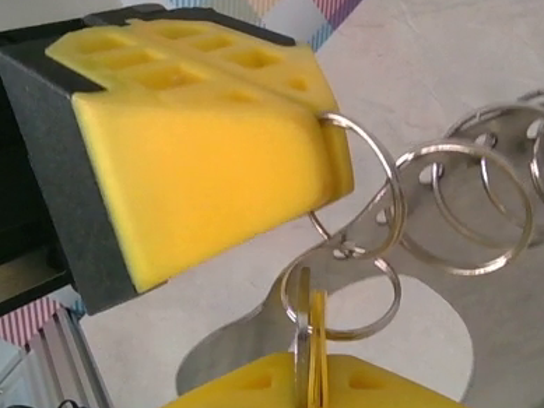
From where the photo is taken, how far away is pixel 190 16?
0.431ft

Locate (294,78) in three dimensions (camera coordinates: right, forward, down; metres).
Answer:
(0.004, 0.097, -0.022)

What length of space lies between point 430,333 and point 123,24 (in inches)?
15.83

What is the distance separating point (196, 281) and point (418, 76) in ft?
1.220

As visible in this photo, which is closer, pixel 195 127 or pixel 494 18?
pixel 195 127

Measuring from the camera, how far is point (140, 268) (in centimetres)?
9.2

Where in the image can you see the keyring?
(516, 241)

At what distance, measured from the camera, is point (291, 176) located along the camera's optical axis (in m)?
0.084

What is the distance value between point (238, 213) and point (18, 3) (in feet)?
0.285

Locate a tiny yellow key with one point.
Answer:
(315, 334)

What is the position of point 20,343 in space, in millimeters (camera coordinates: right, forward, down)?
(-372, 843, 206)

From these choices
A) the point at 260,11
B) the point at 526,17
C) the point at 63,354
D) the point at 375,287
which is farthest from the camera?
the point at 260,11

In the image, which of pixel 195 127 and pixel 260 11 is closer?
pixel 195 127

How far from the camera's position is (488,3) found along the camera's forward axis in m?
0.654

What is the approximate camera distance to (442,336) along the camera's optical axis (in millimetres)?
452

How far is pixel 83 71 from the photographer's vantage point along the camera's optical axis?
0.311 feet

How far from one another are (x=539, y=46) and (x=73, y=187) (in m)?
0.588

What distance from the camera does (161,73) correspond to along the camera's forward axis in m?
0.097

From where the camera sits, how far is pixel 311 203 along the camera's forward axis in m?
0.085
